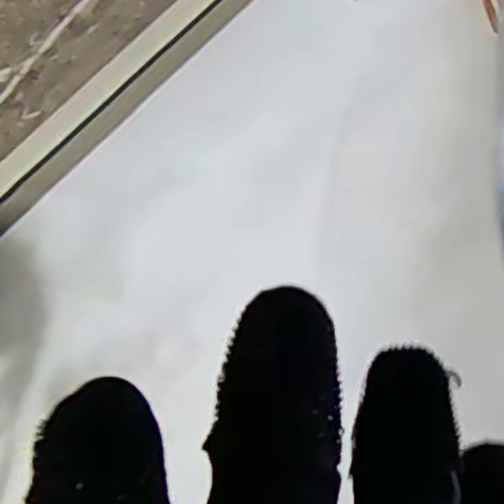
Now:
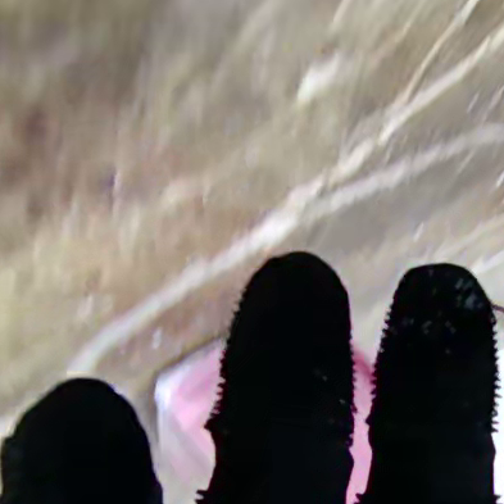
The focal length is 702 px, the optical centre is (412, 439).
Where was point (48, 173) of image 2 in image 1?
out of view
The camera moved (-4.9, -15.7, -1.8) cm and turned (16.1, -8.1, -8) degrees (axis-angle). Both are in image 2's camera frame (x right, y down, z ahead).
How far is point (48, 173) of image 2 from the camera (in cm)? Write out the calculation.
In image 1: out of view, so can't triangulate
Depth ≈ 10.2 cm
